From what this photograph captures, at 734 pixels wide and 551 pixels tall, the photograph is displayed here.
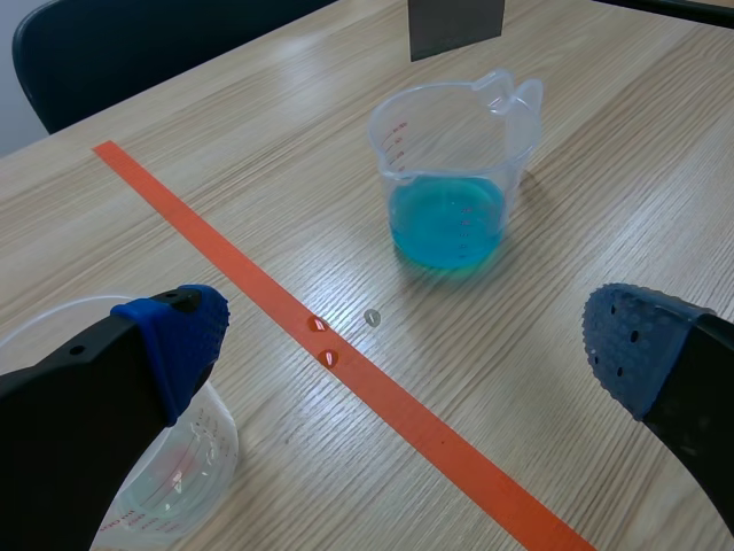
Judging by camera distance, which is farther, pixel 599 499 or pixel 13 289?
pixel 13 289

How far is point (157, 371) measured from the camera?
0.289 feet

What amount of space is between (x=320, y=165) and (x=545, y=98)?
21.6 centimetres

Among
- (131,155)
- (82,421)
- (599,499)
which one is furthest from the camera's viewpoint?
(131,155)

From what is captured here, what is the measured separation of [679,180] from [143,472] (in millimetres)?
374

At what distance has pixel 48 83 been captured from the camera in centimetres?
47.1

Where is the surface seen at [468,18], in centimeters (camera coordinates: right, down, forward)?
(4.2, -11.4, 19.2)

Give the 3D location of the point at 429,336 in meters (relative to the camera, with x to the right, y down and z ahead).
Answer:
(0.034, 0.030, 0.263)

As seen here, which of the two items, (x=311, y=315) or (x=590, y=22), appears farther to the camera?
(x=590, y=22)

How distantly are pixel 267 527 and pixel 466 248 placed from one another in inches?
7.15

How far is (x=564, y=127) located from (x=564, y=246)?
138 millimetres

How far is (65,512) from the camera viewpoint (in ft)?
0.233

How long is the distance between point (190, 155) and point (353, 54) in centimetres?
22.1

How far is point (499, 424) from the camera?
22.7 cm

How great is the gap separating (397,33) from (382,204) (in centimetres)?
29.7

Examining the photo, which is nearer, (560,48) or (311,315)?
(311,315)

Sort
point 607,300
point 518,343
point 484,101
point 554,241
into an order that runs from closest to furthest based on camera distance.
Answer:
point 607,300 < point 518,343 < point 484,101 < point 554,241

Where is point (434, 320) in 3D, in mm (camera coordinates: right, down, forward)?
(38, 22, 269)

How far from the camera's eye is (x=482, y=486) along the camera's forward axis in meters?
0.210

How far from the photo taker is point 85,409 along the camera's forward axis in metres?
0.073

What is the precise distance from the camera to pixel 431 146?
0.304 m

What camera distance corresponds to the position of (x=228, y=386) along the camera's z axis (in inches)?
10.05

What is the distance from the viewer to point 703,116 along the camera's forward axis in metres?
0.370
